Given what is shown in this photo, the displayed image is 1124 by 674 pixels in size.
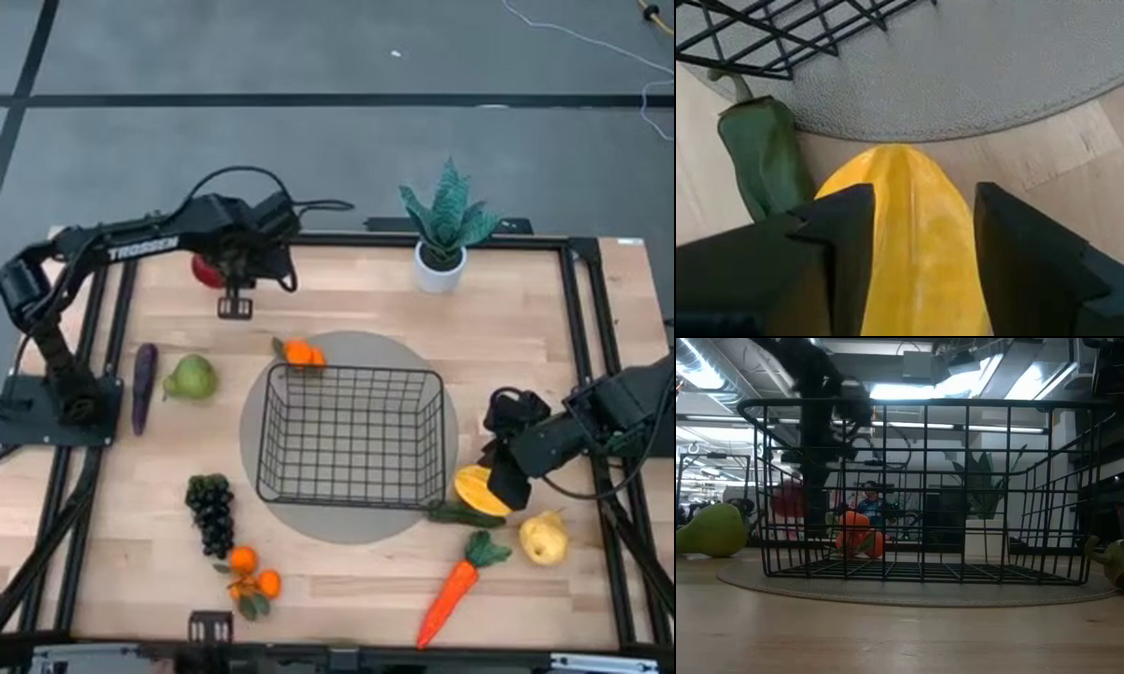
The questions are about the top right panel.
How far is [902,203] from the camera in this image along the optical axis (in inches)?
6.77

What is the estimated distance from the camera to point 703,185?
0.807 feet

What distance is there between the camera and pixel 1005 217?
89mm

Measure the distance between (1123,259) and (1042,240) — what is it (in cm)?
13.8

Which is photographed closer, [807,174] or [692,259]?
[692,259]

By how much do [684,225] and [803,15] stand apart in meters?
0.12

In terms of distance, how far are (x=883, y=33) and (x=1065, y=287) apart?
181mm

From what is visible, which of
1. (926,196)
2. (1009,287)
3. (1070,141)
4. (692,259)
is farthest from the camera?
(1070,141)

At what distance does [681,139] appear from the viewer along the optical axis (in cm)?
25.1

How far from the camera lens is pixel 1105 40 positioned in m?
0.20

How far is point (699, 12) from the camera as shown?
0.823 feet

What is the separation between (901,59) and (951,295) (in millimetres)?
111

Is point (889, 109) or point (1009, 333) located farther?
point (889, 109)

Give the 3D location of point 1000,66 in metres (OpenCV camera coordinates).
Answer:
(0.044, -0.045, 0.212)

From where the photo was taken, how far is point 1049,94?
206 mm

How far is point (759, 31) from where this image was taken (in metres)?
0.24

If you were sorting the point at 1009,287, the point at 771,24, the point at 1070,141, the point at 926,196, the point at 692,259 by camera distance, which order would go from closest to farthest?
the point at 692,259, the point at 1009,287, the point at 926,196, the point at 1070,141, the point at 771,24

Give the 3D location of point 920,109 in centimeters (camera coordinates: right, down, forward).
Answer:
(0.9, -2.7, 21.9)

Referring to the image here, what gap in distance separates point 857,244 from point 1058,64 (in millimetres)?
153

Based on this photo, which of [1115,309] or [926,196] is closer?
[1115,309]

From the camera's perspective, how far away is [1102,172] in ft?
0.66

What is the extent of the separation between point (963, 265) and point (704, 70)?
17.3 cm

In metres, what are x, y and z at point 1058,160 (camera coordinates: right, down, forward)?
(0.066, -0.003, 0.205)
